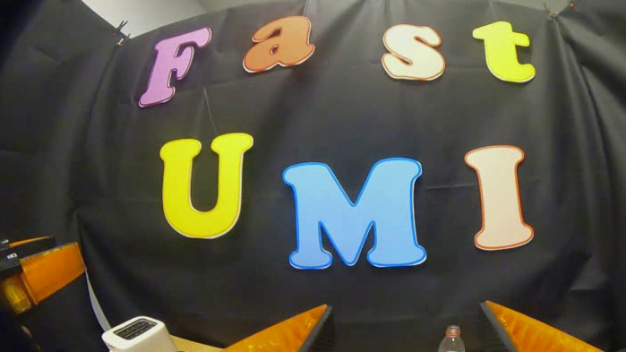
i need the depth for pixel (293, 239)
Give it in millimeters. A rough figure will do. 720
what depth is pixel (155, 191) at
Give it in millimeters. A rough figure will do. 794
Give the depth of pixel (303, 163) relative to the camera. Give it in millimeters. A rough figure will do. 741
What's the distance from my viewpoint to pixel (475, 18)? Give it in millimeters. A rough figure will do. 715
Tell me the distance from the viewpoint to pixel (246, 287). Give it in millimeters. A rough figure will do. 728
From where this photo was taken, how far away is pixel (491, 8)? Give it in millimeters. A rough figure will do. 709
How far from pixel (491, 8) is pixel (475, 18)? Give it in millimeters. A rough figure will do. 106
Pixel (377, 176) is how far from the camera? Give it in millimeters. A rough figure will do. 695
